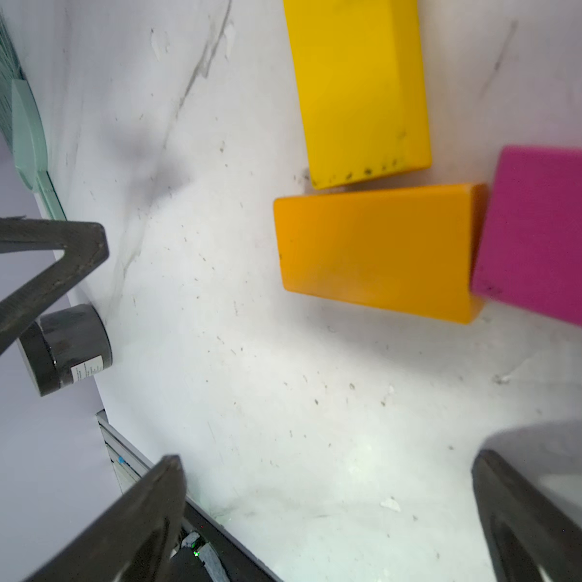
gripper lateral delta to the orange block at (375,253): 0.012 m right
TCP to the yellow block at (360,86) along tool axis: 0.025 m
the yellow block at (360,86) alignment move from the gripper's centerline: 0.007 m right / 0.092 m up
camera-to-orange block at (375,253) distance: 0.084 m
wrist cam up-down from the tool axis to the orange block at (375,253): 0.057 m up
